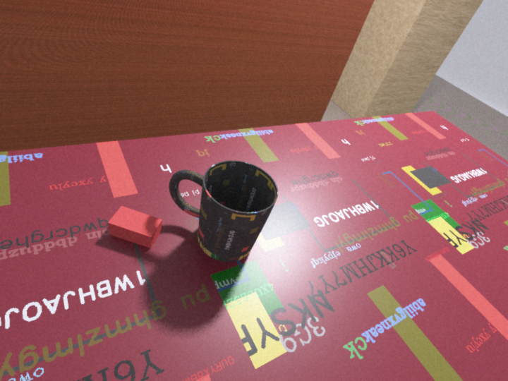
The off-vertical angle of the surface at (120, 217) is 90 degrees.
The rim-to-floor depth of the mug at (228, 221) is 8 centimeters.
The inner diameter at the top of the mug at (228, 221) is 7 centimeters.
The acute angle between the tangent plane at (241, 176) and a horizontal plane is 87 degrees.
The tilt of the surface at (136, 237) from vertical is 0 degrees.
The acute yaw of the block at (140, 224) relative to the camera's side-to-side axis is 13 degrees.
